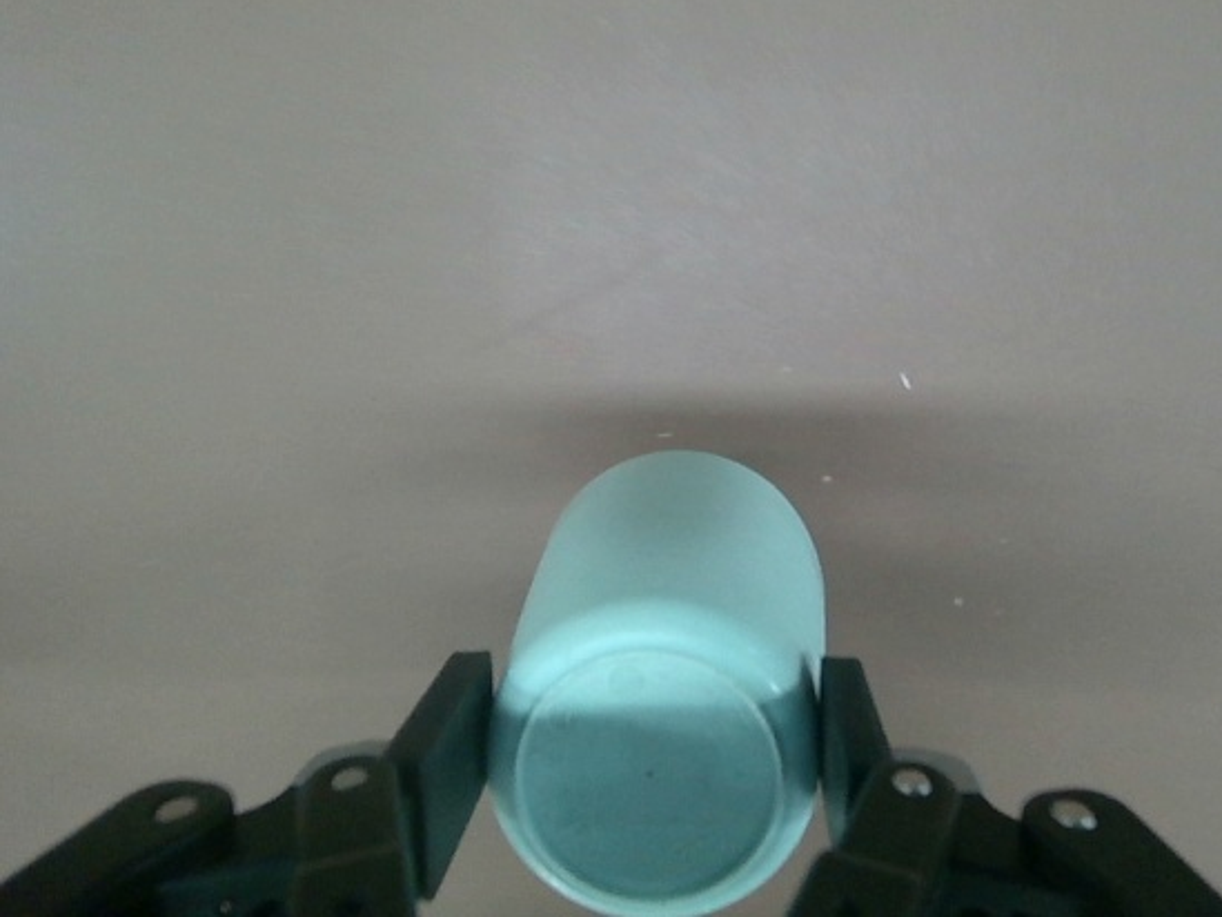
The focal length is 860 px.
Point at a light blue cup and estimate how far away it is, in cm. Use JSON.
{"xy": [655, 706], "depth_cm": 13.3}
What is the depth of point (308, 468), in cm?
29.5
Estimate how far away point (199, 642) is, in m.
0.301
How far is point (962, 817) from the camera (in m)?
0.111
